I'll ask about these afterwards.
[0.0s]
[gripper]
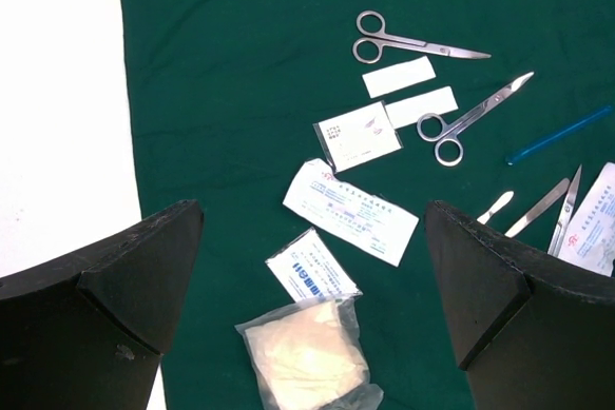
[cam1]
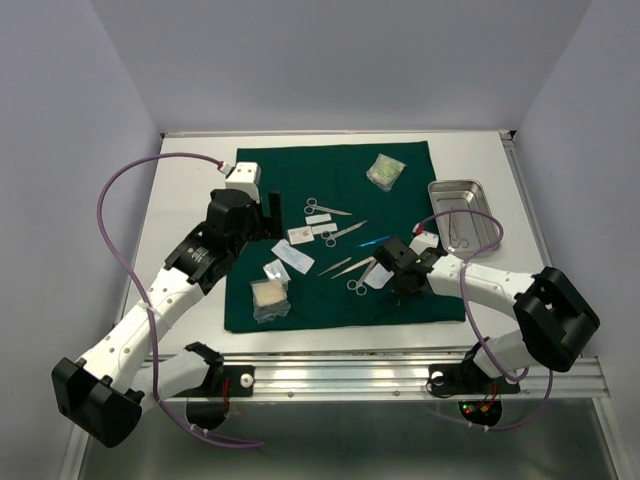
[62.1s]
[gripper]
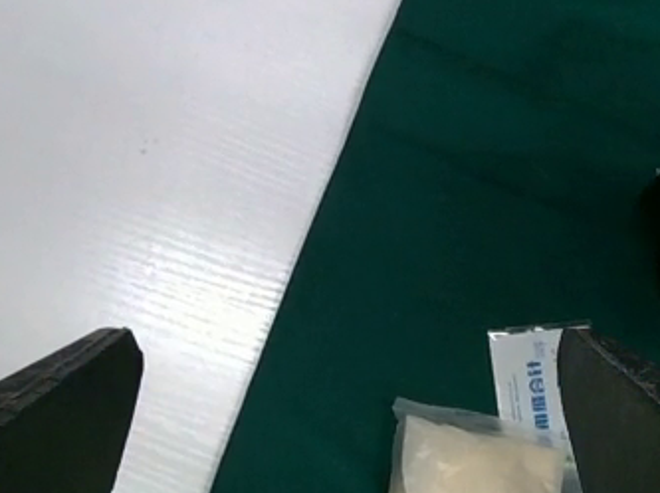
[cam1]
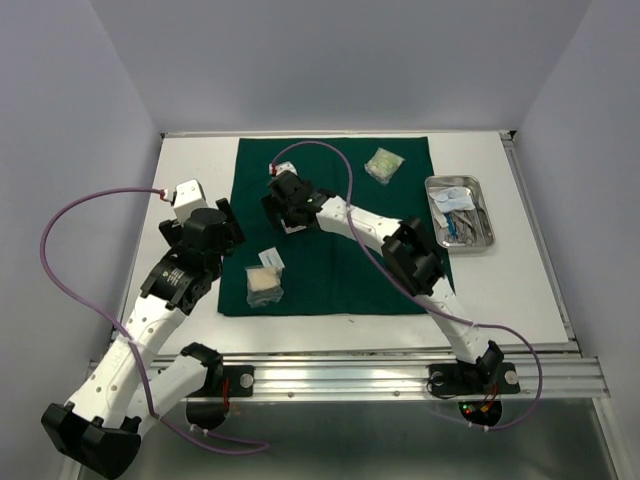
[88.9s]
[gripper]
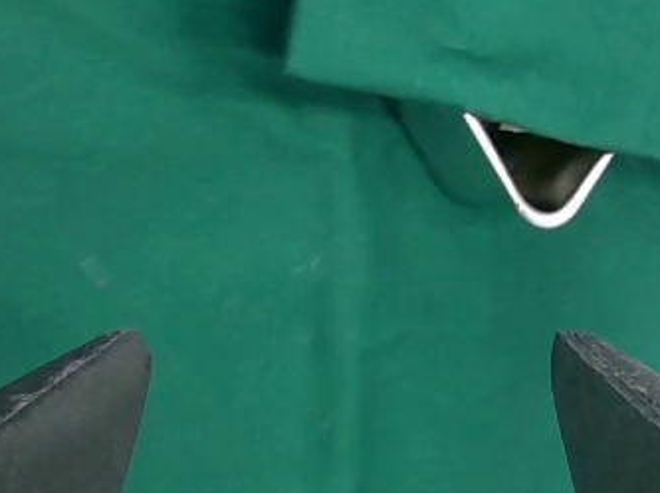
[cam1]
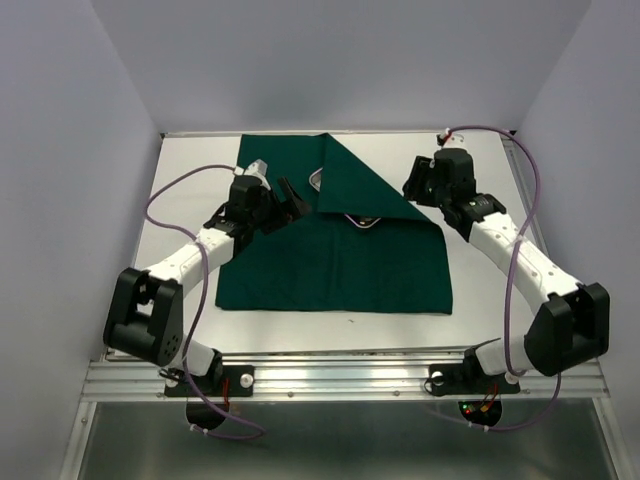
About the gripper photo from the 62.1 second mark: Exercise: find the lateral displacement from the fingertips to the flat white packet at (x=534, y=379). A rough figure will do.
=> Looks like 8cm right.
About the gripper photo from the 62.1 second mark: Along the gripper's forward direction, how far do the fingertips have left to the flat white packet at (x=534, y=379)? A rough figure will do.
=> 10cm or so.
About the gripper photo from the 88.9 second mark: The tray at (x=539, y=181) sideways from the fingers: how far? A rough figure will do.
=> 8cm right or so.
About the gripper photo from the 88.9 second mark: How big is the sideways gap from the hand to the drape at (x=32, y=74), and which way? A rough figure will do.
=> 9cm left.
